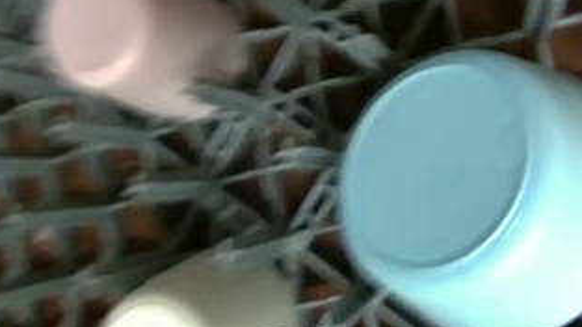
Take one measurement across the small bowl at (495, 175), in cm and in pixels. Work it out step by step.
True size ≈ 10.1 cm
Opposite edges: (428, 319), (551, 73)
Size in the image = √((551 - 428)² + (319 - 73)²) = 275 px
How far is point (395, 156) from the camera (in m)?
0.235
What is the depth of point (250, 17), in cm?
33.5
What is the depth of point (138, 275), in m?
0.339
